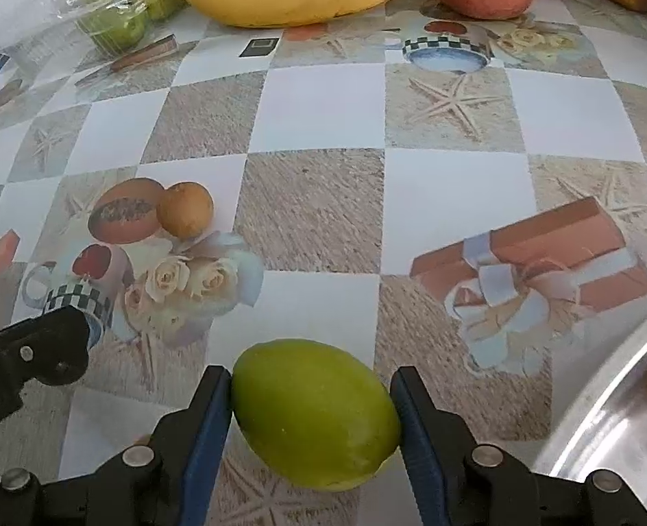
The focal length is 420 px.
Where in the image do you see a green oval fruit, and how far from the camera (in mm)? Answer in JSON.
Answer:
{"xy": [316, 415], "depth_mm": 94}

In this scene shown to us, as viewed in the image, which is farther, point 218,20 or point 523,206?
point 218,20

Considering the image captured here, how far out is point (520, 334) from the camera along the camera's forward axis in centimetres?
14.1

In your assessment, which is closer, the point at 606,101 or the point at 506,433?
the point at 506,433

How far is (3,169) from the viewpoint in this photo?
0.249 metres

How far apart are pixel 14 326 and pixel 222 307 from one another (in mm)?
84

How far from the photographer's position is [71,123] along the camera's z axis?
249 millimetres

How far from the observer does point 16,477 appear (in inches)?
2.32

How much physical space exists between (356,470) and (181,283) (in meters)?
0.117

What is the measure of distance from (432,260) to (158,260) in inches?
4.79

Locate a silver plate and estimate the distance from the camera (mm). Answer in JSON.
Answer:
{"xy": [618, 402], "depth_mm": 107}

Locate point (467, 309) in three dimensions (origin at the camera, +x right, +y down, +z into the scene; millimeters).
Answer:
(54, 17, 150)

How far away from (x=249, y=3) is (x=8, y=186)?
21.3 centimetres

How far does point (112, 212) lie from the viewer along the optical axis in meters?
0.205

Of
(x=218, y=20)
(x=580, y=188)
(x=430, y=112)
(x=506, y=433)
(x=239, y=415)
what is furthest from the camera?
(x=218, y=20)

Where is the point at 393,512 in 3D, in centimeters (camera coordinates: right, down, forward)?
(2.4, 8.5, 12.4)

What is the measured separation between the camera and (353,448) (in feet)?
0.304

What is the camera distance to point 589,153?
0.166 meters

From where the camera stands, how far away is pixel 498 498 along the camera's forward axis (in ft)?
0.201
